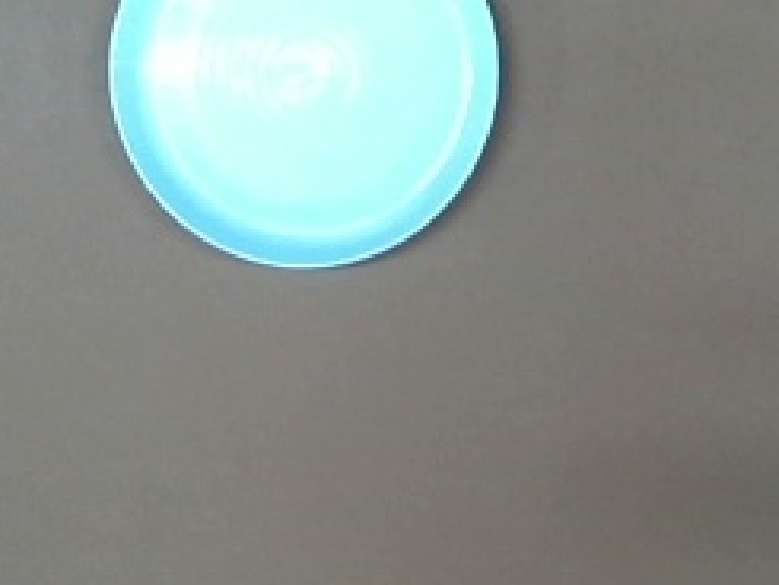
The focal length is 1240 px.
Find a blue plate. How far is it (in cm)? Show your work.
Location: (303, 46)
Opposite edges: (109, 69), (497, 69)
Apparent size = 497 - 109 = 388 px
Actual size ~ 18.5 cm
Distance from the camera = focal length * actual size / apparent size = 1240 * 18.5 / 388 = 59.1 cm
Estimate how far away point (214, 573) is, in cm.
62.6
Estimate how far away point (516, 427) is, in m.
0.613
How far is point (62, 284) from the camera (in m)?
0.615
